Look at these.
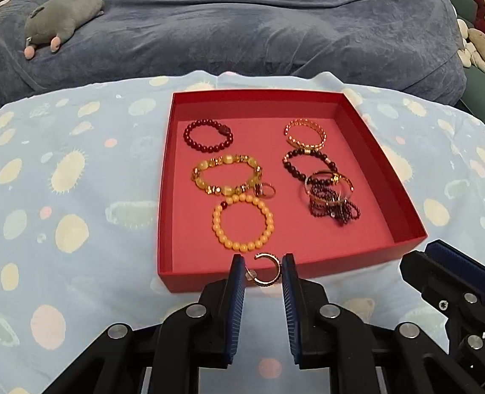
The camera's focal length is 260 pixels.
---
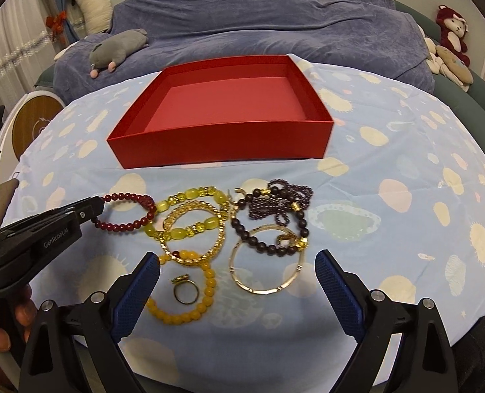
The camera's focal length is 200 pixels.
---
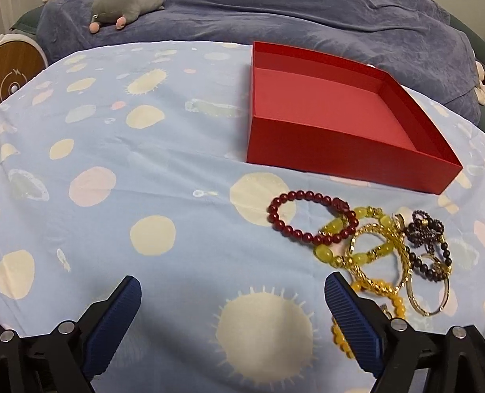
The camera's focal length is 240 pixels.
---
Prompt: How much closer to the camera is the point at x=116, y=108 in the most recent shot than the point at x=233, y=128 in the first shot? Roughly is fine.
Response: 8 centimeters

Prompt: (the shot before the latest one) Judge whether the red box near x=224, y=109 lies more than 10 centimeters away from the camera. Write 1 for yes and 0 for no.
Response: 1

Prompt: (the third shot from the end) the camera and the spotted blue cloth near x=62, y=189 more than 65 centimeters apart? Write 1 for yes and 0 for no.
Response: 0

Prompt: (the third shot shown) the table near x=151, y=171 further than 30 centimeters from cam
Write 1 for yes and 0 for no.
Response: 0

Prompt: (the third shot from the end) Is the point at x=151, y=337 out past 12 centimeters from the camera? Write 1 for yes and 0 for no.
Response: 0

